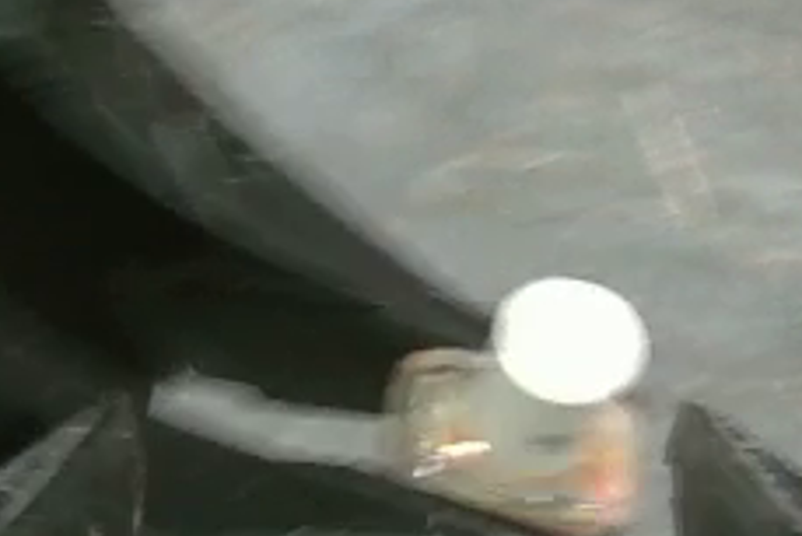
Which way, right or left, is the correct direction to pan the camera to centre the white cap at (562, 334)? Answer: right
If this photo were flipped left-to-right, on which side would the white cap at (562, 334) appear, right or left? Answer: left
